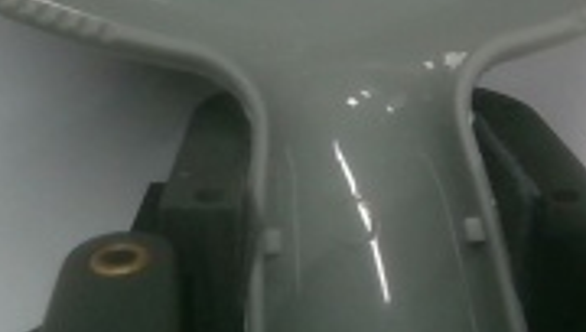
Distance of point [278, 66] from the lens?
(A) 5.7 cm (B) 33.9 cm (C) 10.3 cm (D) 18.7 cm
C

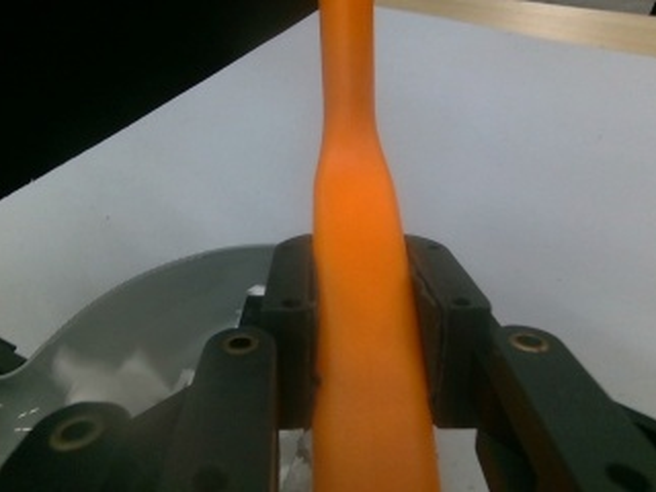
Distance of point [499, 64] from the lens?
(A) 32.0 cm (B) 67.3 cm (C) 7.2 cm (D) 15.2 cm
A

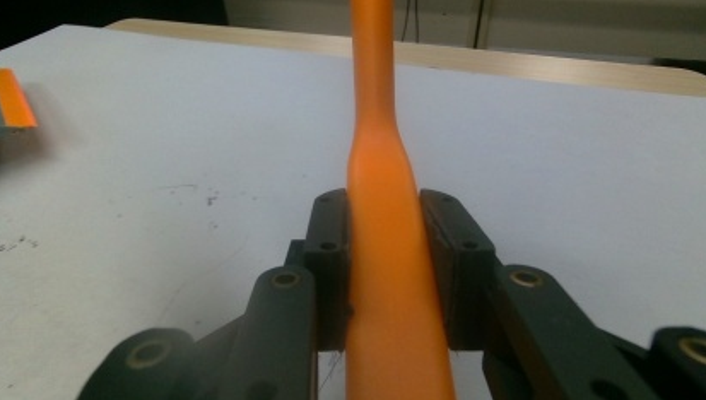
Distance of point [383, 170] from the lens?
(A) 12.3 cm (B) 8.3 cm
A

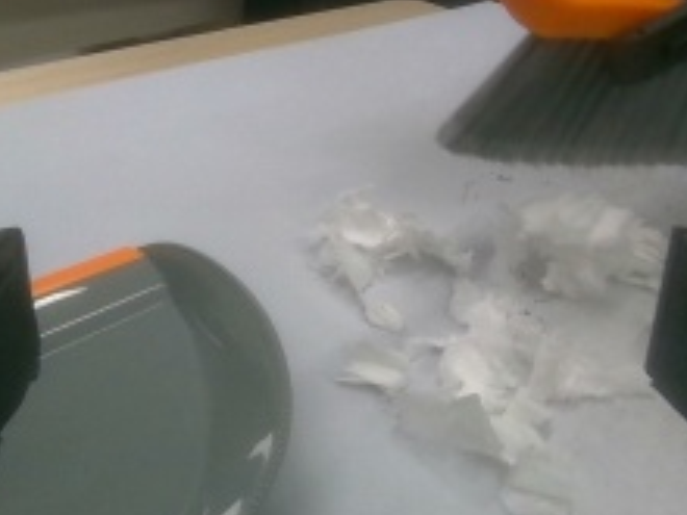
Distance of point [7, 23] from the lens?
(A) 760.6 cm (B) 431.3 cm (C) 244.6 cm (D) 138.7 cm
D

